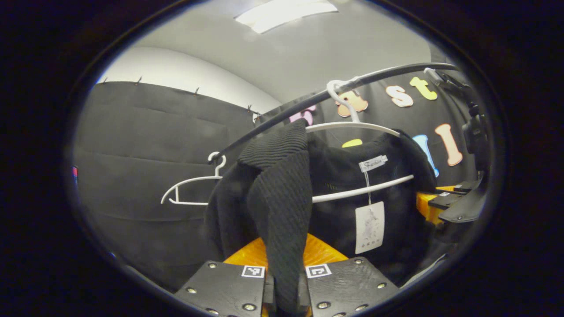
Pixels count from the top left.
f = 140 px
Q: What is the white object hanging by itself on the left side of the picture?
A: An empty clothes hanger
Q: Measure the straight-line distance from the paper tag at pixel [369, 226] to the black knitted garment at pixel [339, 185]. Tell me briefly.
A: About 97mm.
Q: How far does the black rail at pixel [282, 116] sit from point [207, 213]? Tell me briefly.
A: Approximately 244mm.
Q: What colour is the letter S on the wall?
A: Pinkish peach
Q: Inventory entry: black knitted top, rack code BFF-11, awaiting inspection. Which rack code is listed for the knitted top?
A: The rack code listed is BFF-11.
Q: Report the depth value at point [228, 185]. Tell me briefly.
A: It's about 136mm away.
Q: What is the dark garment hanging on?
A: The dark garment is on a white hanger hung from a black rail.
